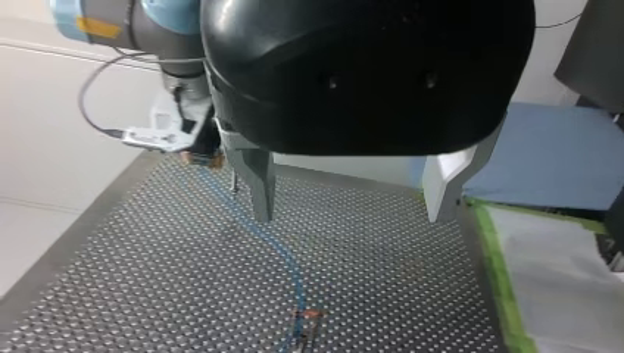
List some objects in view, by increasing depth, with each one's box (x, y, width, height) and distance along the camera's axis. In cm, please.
1. white sheet: [487, 207, 137, 146], 85.5 cm
2. blue cloth: [465, 103, 159, 107], 125.1 cm

